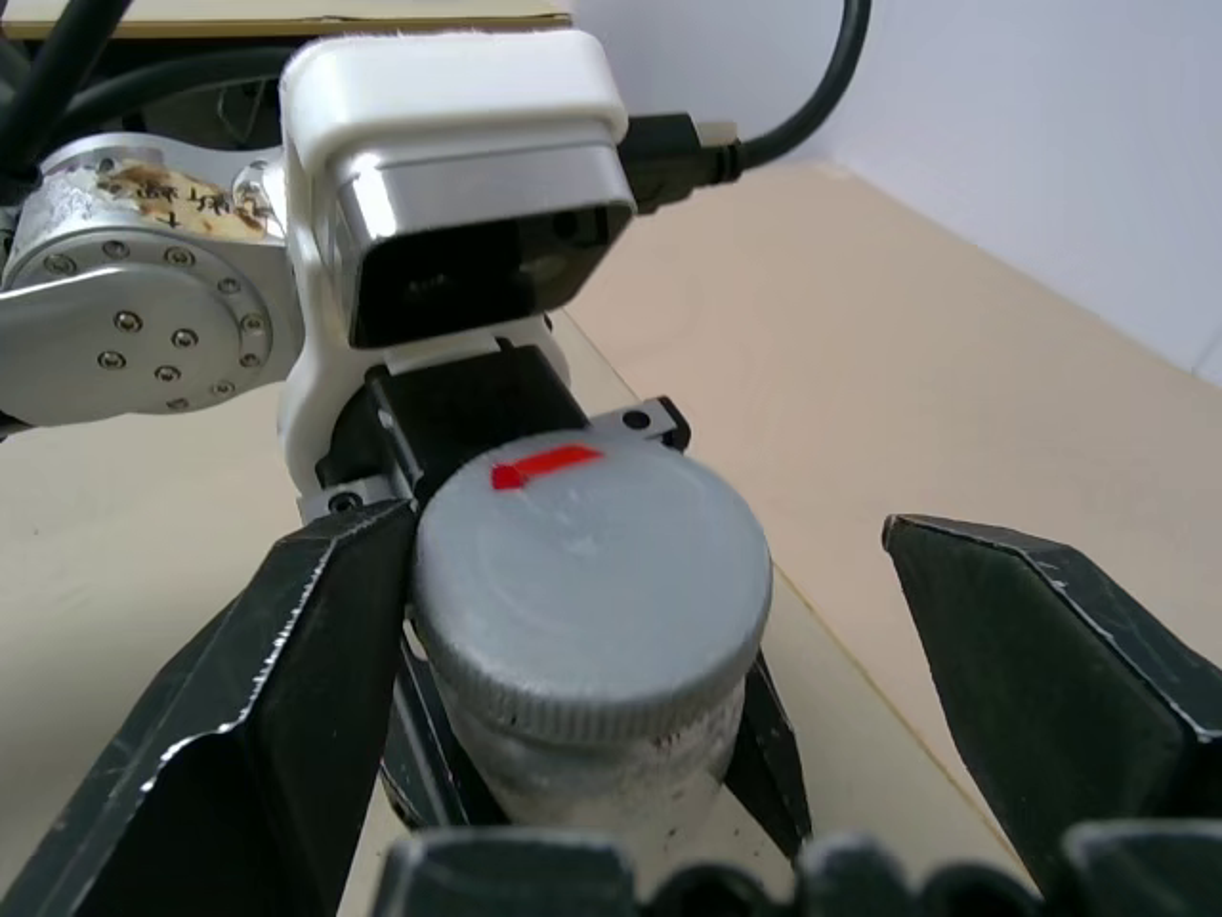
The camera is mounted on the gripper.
Guess how far the jar is from the lens. Answer in m. Reply in plain English.
0.087 m.
teleop here, will the lid fit between the pads at 0.03 m open? Return a boolean.
false
What depth does the camera see the lid at? Answer in m. Reply in plain English.
0.096 m, roughly.
